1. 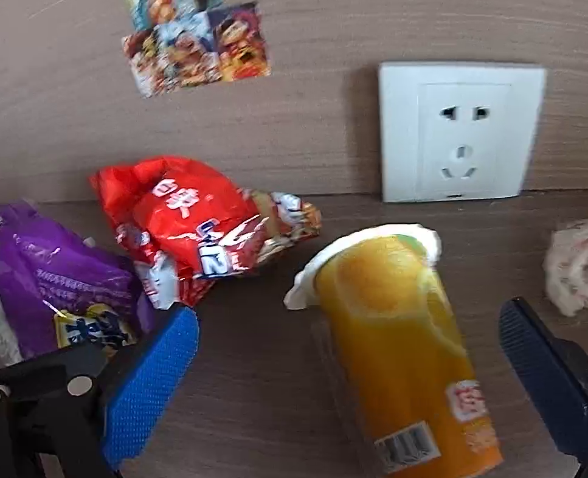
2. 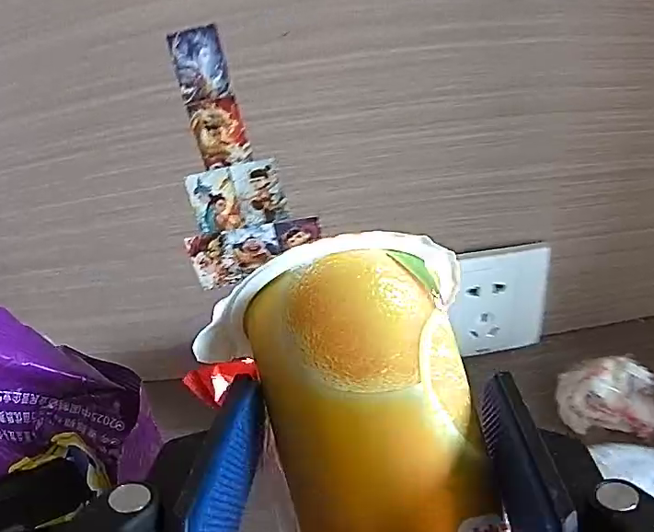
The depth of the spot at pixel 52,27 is 26.3 centimeters.
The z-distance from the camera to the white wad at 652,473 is 22.6 centimeters.
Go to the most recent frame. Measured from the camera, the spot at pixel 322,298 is 11.4 centimeters away.
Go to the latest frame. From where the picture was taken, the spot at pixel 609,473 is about 23.6 centimeters away.
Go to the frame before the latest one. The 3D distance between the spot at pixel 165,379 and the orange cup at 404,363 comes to 7.0 centimeters.
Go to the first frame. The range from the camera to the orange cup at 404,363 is 10.6 centimeters.
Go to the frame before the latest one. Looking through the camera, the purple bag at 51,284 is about 13.7 centimeters away.
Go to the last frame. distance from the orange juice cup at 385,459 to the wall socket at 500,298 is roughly 28.1 centimeters
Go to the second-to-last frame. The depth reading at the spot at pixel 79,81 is 19.9 centimeters.
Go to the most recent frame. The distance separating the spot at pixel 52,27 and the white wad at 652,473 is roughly 38.6 centimeters.
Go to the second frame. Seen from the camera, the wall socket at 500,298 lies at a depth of 35.9 centimeters.
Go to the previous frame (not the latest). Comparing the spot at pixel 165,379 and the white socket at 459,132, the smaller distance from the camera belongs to the spot at pixel 165,379.
